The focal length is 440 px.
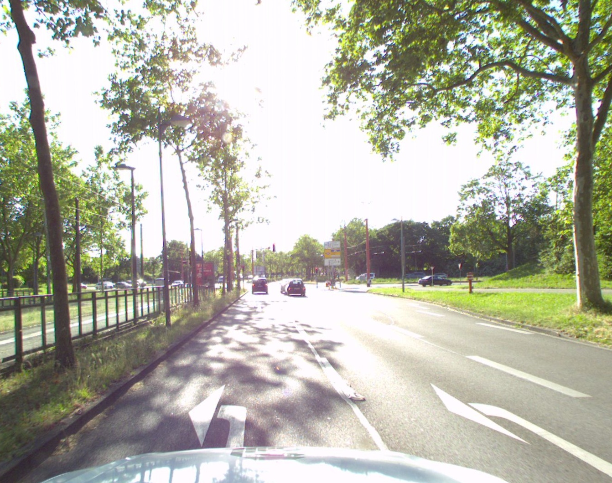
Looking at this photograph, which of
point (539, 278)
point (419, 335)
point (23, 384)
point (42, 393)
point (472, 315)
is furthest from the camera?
point (539, 278)

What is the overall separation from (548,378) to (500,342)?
393cm

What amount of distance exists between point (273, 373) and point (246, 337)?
4549mm

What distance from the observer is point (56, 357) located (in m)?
6.34

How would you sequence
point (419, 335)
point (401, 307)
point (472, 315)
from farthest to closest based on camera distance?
point (401, 307), point (472, 315), point (419, 335)

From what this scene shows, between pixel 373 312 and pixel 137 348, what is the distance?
13.9 metres

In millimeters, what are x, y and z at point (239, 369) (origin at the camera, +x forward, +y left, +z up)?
(7282, 1158, -2143)

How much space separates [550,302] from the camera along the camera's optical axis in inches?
673

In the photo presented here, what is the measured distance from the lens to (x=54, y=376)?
209 inches

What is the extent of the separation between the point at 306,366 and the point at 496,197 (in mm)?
40195

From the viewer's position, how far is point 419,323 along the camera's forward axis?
15.0 metres

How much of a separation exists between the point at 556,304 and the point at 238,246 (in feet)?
127

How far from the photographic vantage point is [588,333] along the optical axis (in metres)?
11.2

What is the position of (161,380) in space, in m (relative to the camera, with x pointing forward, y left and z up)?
(6.36, 2.21, -2.07)

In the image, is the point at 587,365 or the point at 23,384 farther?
the point at 587,365

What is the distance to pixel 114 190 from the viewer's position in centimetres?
3823

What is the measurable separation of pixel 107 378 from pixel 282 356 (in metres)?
3.87

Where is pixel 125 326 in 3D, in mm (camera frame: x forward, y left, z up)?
(10497, 4556, -2087)

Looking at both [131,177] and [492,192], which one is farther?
[492,192]

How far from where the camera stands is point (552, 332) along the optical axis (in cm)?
1215

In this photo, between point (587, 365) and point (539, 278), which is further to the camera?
point (539, 278)

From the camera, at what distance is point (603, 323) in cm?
1202

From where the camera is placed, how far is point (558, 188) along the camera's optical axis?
20920mm
